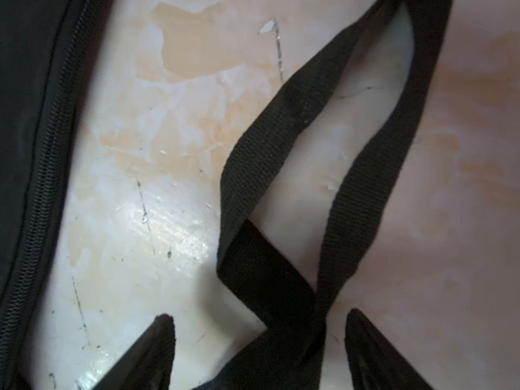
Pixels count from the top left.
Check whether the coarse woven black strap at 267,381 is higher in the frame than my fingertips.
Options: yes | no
no
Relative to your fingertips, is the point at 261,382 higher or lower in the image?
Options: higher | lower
lower
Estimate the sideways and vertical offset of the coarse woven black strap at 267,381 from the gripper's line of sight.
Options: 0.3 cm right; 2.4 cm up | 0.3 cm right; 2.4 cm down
0.3 cm right; 2.4 cm down
